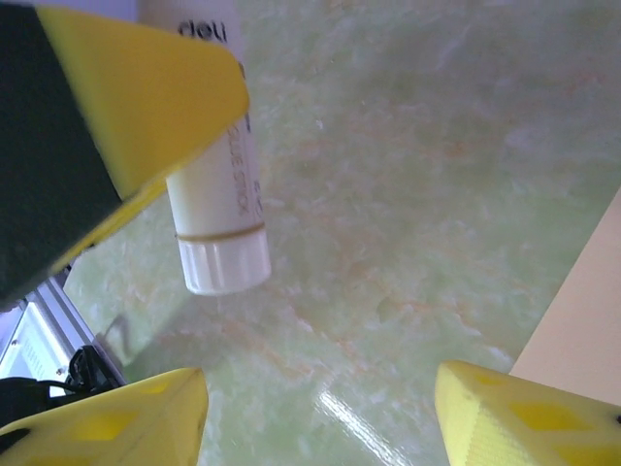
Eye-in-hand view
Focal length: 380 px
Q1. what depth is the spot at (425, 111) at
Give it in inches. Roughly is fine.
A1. 12 in

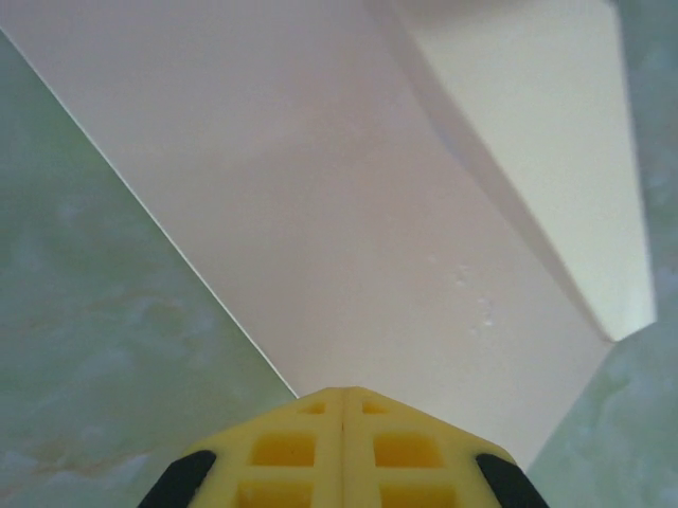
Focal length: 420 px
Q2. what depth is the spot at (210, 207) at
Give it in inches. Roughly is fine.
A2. 5 in

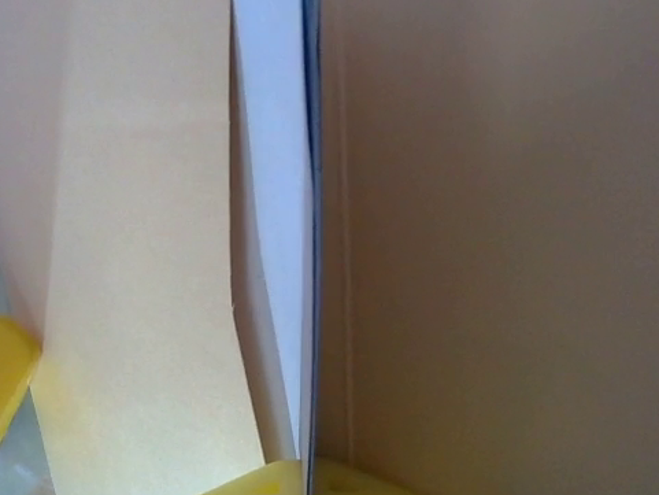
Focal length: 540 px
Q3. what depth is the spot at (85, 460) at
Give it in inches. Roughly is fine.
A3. 6 in

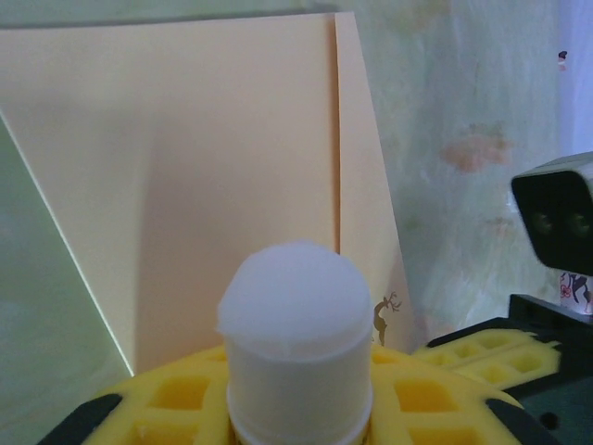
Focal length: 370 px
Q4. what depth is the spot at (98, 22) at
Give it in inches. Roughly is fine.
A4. 3 in

